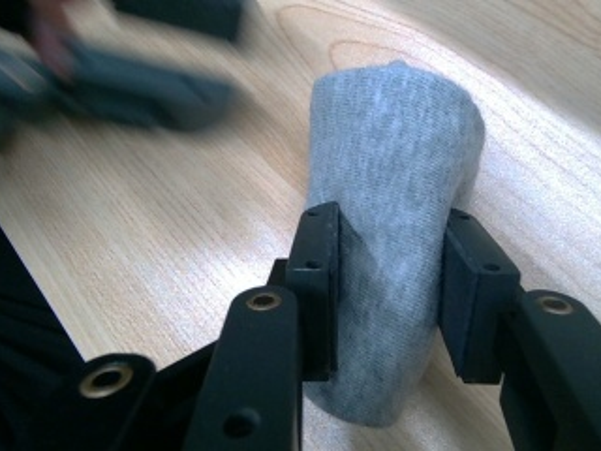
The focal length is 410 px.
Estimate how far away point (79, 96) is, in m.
0.101
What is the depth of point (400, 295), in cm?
7.8
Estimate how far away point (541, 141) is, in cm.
11.9
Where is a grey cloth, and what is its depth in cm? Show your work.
Pixel: (397, 126)
Edges: (388, 424), (399, 63)
Apparent span = √((399 - 388)² + (424 - 63)²) = 361 px
Real span ≈ 7.8 cm
Distance from the camera = focal length × real span / apparent span = 410 × 7.8 / 361 = 8.9 cm
